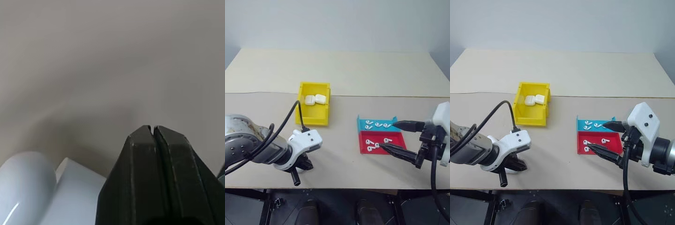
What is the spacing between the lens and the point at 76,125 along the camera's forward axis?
4.55 inches

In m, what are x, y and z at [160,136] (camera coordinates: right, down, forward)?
(0.014, 0.007, 0.087)

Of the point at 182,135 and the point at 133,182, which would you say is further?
the point at 182,135

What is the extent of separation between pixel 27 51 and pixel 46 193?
0.173 feet

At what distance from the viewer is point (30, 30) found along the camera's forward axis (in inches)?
4.30

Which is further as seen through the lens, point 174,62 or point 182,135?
point 174,62

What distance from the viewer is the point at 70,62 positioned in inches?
4.44

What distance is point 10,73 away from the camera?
0.360ft

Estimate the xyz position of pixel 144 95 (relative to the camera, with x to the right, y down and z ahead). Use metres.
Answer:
(0.013, -0.007, 0.119)

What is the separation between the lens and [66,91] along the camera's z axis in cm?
11.4

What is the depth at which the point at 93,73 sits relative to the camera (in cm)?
11.5

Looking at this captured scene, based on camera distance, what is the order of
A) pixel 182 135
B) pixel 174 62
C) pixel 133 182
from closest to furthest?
pixel 133 182 → pixel 182 135 → pixel 174 62

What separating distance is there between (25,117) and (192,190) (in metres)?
0.072

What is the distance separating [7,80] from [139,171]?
6.7 cm

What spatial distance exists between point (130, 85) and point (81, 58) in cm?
2.2

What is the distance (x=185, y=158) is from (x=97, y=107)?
2.08 inches

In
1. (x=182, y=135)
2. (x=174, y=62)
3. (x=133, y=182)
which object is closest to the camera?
(x=133, y=182)

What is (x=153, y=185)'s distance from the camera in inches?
2.52

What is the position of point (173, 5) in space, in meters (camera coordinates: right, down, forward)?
(0.025, -0.043, 0.116)

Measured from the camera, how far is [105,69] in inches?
4.54

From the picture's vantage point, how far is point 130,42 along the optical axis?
0.115 m
